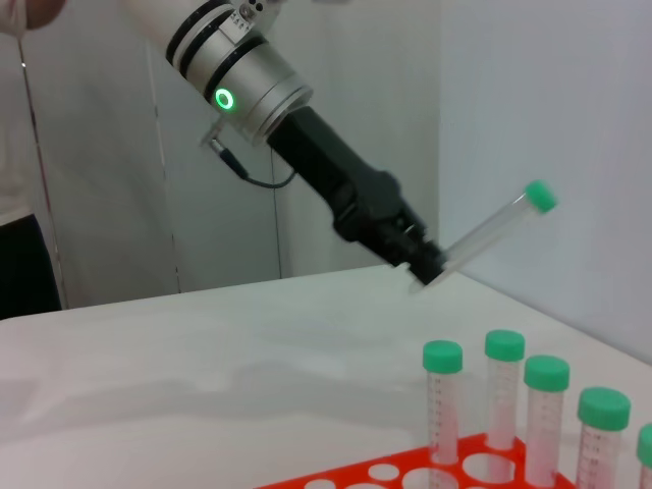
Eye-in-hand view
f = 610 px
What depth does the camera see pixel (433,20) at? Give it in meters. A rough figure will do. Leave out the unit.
0.99
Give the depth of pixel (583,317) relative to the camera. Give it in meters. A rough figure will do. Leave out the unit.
0.70
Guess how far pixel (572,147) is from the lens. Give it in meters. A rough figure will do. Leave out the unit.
0.69
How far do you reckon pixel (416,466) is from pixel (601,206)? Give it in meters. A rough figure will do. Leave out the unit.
0.42
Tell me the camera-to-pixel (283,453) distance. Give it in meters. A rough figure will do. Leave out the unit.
0.49
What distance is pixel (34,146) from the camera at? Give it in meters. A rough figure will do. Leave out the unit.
1.80
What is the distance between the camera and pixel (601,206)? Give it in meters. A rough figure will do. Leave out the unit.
0.66
